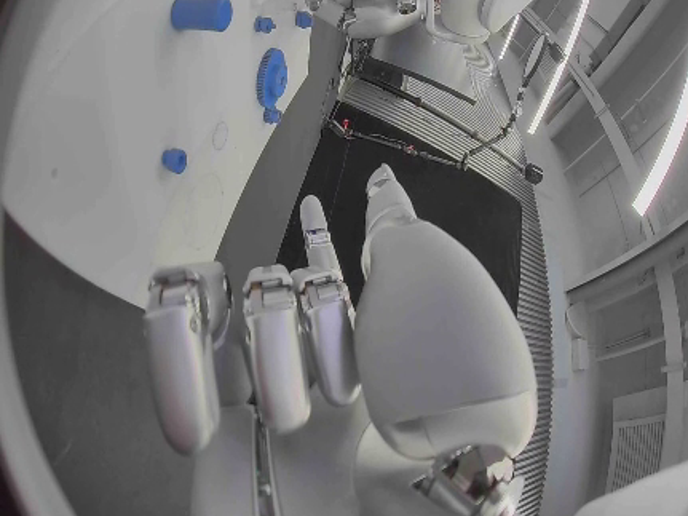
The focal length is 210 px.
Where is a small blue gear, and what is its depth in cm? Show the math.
Location: (272, 71)
Opposite edges: (272, 48), (272, 122)
Apparent span = 122 − 48 = 74 px
Actual span ≈ 7.7 cm
Depth = focal length × actual span ÷ apparent span = 210 × 7.7 ÷ 74 = 21.9 cm
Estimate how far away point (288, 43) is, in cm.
23.7
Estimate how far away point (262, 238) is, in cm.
39.0
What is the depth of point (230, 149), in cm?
19.5
